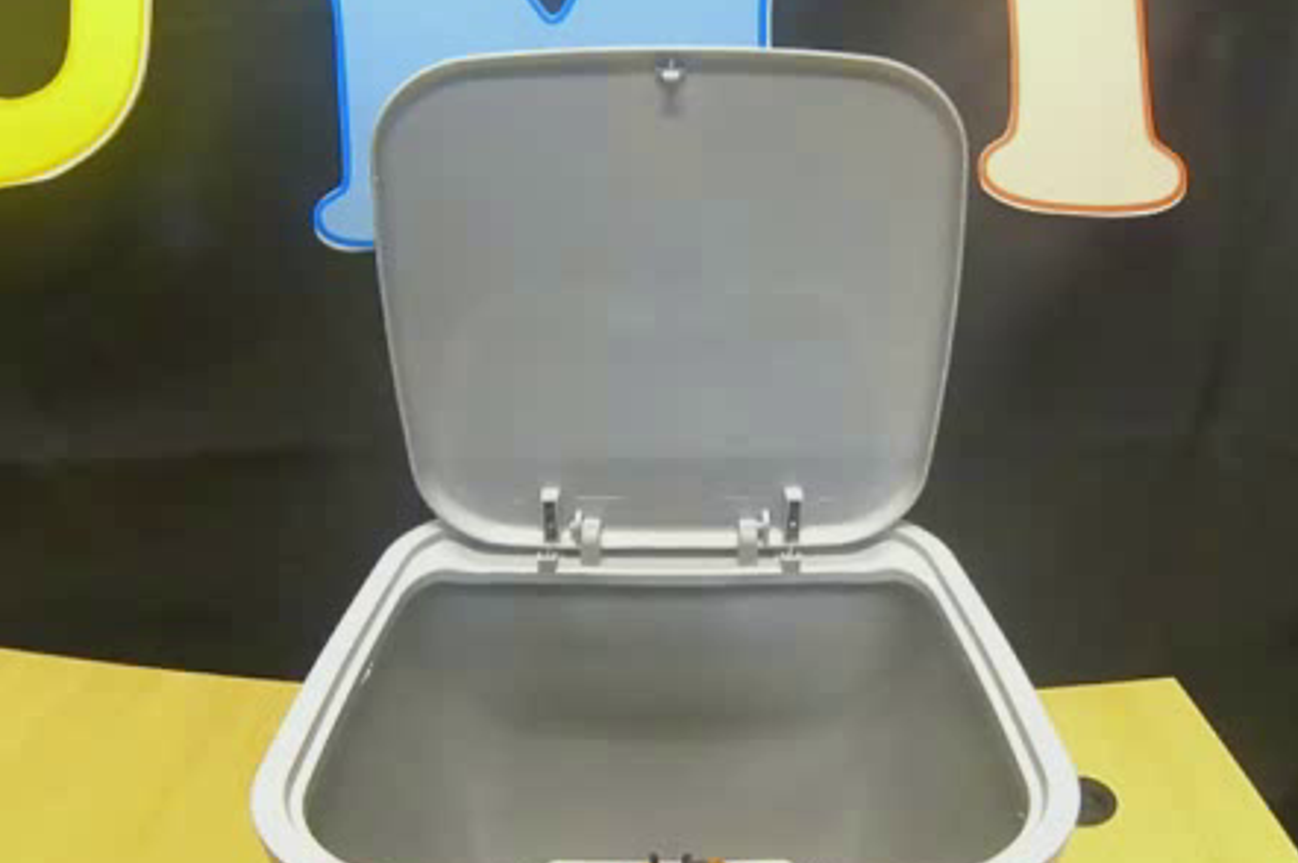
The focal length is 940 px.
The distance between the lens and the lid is 0.278 m.
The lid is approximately 0.185 m in width.
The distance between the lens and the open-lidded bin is 0.357 m.
